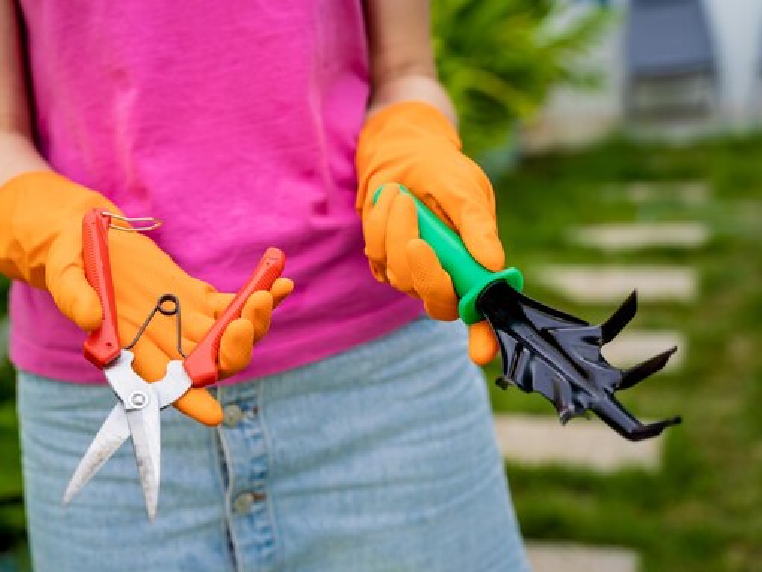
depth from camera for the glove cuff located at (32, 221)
About 120.0 cm.
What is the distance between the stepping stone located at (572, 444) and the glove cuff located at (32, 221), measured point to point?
About 198.3 cm.
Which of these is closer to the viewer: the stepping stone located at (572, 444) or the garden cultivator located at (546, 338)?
The garden cultivator.
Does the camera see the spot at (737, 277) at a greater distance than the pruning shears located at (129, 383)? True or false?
True.
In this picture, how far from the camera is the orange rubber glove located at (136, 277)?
About 117.0 cm.
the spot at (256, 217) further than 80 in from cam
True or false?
False.
